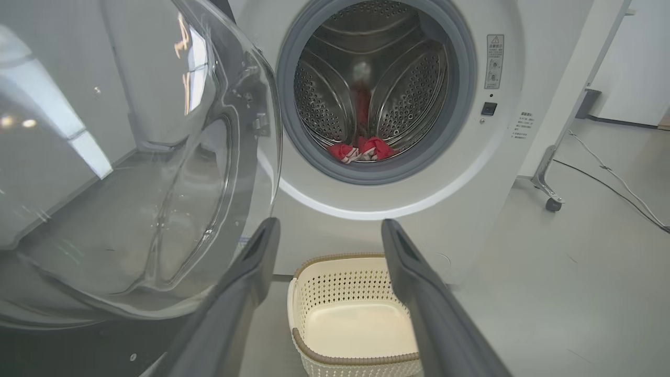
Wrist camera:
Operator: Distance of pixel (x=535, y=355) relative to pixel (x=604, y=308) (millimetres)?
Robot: 290 millimetres
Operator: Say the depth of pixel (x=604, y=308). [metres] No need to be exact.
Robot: 0.60 metres
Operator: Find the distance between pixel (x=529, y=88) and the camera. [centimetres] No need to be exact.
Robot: 37 centimetres
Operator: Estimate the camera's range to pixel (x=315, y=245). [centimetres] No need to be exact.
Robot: 54 centimetres
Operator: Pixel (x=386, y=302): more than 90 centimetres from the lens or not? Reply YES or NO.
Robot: NO
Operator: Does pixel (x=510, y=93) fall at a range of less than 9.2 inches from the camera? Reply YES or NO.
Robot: NO
